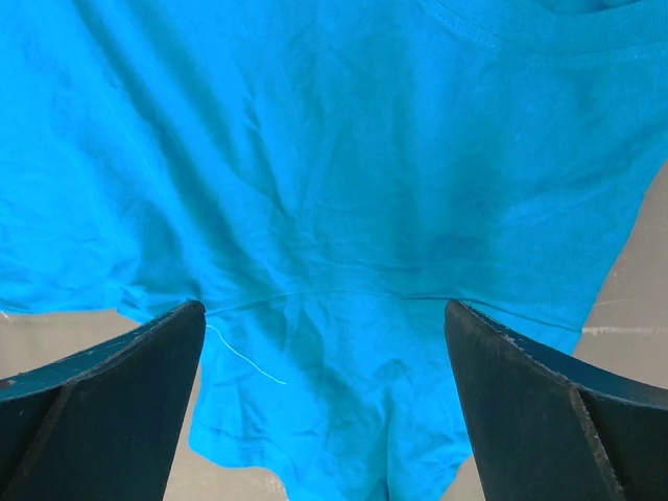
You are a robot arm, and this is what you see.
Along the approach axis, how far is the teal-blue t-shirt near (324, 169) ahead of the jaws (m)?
0.074 m
